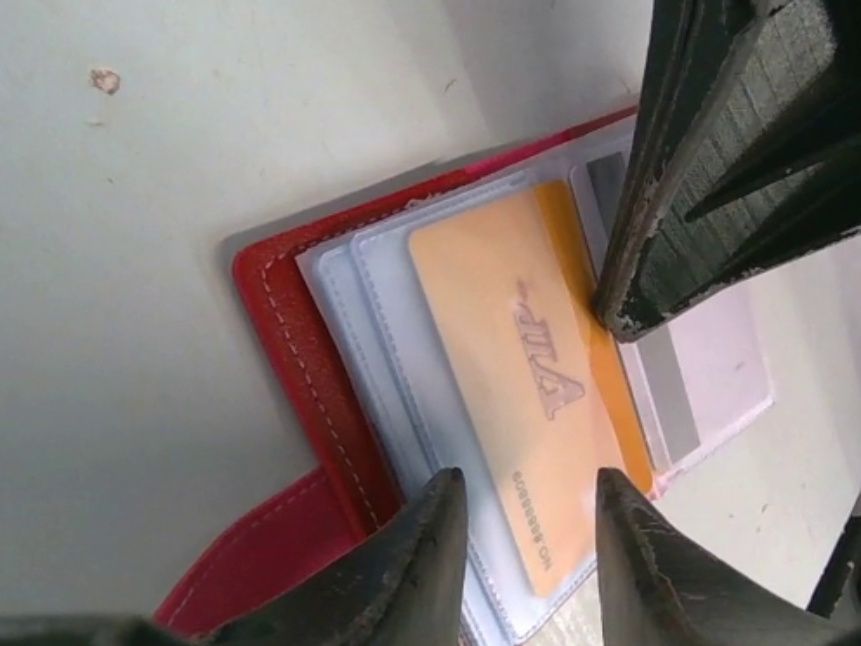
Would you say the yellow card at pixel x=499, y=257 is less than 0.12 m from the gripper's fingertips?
Yep.
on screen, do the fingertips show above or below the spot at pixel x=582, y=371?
Below.
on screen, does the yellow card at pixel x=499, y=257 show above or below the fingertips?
Above.
